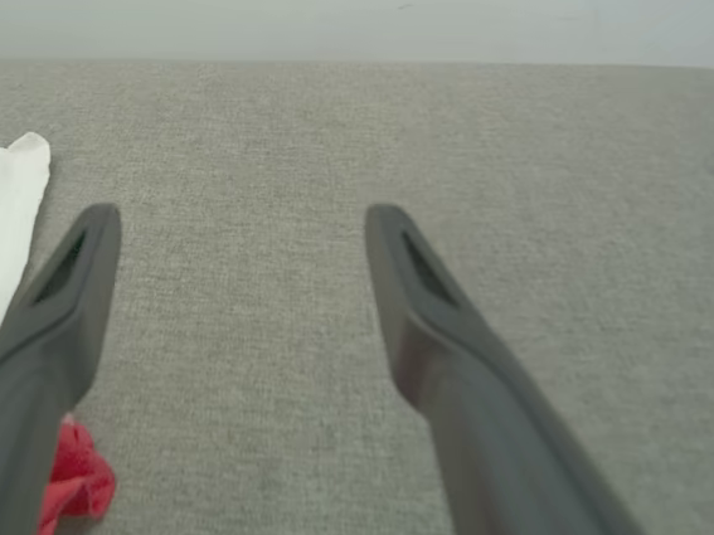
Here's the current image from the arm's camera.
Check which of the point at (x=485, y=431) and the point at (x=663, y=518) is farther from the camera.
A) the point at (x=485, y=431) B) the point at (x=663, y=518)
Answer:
B) the point at (x=663, y=518)
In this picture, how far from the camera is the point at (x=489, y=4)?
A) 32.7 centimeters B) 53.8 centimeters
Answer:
B) 53.8 centimeters
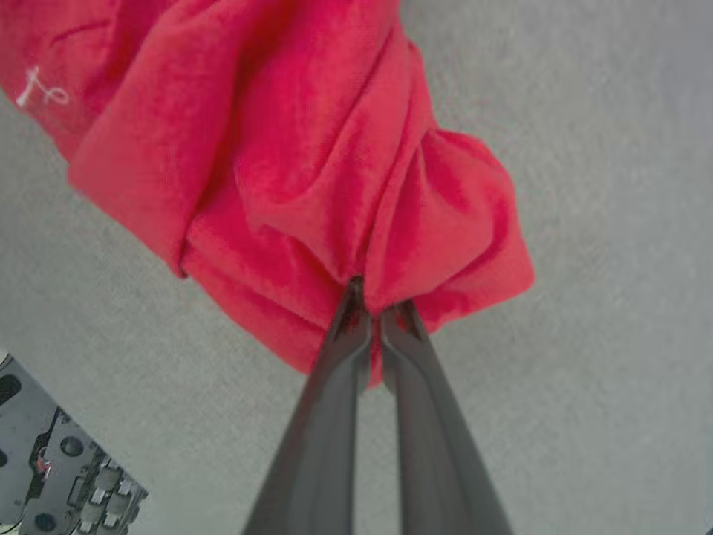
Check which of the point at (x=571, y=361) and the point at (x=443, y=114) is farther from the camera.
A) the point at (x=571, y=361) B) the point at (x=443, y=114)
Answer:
A) the point at (x=571, y=361)
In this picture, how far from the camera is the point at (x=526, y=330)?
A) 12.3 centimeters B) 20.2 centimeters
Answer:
B) 20.2 centimeters
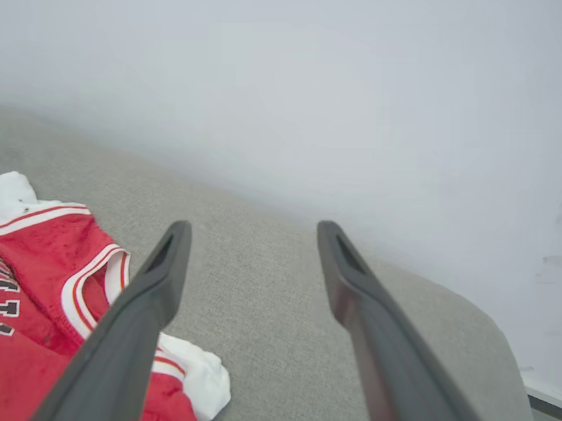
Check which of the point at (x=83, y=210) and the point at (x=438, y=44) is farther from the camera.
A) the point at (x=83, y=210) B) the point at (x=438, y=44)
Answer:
B) the point at (x=438, y=44)
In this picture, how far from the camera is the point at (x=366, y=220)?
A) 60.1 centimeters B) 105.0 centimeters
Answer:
A) 60.1 centimeters
